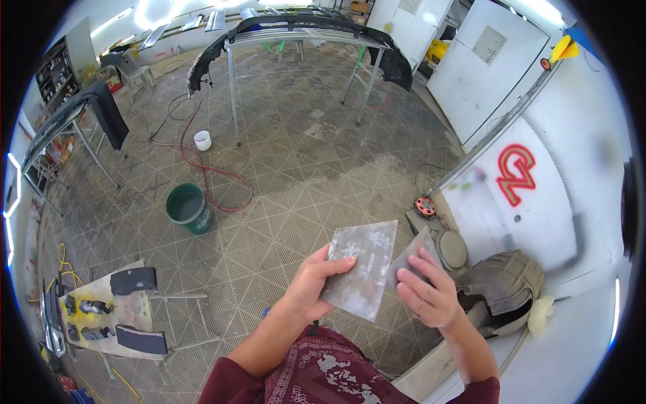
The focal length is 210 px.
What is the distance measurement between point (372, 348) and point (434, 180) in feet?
6.05

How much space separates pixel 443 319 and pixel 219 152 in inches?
81.26

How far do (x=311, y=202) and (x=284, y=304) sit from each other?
144.1 cm

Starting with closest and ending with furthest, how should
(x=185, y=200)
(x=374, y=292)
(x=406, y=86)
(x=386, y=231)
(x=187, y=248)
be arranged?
(x=374, y=292)
(x=386, y=231)
(x=185, y=200)
(x=187, y=248)
(x=406, y=86)

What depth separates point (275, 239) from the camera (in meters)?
1.52

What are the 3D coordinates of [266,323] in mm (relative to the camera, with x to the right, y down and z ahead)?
(-83, 171, 270)

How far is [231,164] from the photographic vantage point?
1.75 metres

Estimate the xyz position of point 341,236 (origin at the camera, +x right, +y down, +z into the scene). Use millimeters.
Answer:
(30, 40, 319)

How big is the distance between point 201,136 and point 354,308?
2.00 meters

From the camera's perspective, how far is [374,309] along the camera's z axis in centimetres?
22.1

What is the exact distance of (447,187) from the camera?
1663mm

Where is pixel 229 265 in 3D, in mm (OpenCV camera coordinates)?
(-678, 405, 1377)

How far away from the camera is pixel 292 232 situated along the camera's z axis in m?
1.57

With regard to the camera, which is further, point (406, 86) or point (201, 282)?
point (406, 86)

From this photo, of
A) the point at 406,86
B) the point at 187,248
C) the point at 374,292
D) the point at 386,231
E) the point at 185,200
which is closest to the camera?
the point at 374,292

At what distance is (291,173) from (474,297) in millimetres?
1828

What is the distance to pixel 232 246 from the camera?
56.77 inches

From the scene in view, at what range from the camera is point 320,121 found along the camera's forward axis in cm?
215.5

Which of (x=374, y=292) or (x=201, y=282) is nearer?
(x=374, y=292)

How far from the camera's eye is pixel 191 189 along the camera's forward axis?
122.6cm

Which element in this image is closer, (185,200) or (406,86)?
(185,200)

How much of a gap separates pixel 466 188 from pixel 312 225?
1.35m

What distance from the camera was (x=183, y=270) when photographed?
1.30 m
